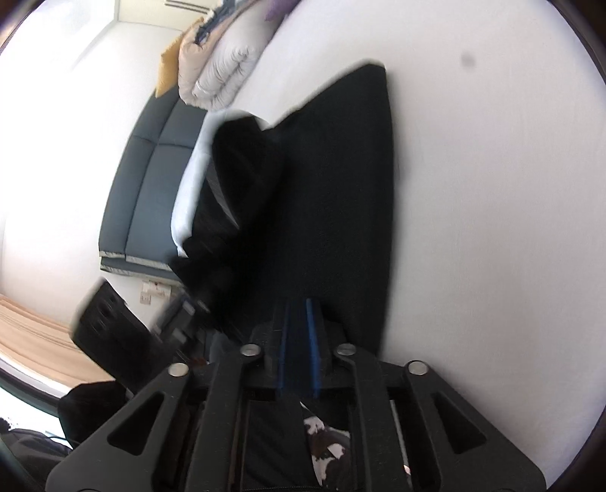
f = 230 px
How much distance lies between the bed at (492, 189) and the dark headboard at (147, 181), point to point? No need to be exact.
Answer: 1.82 meters
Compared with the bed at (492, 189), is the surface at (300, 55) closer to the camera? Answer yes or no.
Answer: no
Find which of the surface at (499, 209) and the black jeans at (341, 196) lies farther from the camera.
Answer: the black jeans at (341, 196)
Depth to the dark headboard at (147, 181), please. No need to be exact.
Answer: 1.39 meters
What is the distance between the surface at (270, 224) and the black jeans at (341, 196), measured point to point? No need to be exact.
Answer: 0.07 meters
